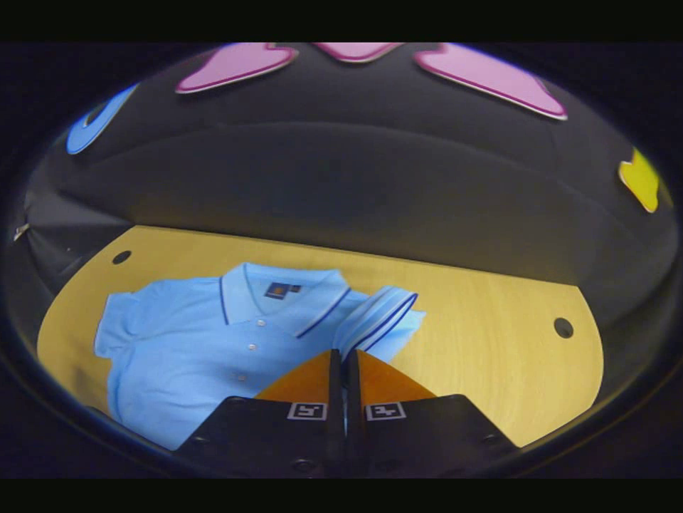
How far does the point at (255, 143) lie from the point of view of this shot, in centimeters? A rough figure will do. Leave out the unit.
20
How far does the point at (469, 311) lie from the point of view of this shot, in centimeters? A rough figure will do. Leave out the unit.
28
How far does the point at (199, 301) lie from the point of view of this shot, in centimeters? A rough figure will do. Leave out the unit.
26
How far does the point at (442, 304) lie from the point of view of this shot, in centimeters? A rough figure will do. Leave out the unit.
29
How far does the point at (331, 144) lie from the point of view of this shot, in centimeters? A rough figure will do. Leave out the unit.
20
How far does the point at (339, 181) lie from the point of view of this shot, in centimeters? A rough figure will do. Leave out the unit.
24
